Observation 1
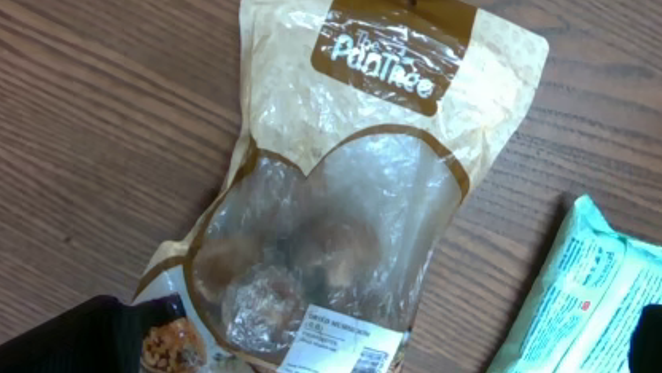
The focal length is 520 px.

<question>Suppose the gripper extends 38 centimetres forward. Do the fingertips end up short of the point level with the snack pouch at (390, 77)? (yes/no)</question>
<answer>No</answer>
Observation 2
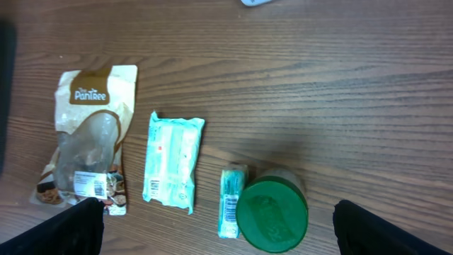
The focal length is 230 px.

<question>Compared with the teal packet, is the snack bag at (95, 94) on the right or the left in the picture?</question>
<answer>left</answer>
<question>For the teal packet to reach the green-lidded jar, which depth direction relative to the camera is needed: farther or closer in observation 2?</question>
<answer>closer</answer>
